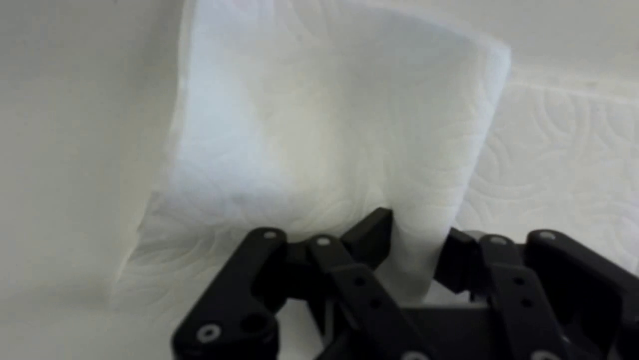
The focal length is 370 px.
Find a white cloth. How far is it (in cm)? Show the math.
Pixel: (309, 140)
Endpoints: (177, 135), (456, 213)
Span in the image = sqrt((456 - 177)**2 + (213 - 135)**2) = 290 px
True span ~ 11.1 cm
Depth = focal length * true span / span in the image = 370 * 11.1 / 290 = 14.2 cm
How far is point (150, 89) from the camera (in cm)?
14.5
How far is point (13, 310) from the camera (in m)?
0.168
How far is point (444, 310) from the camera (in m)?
0.093
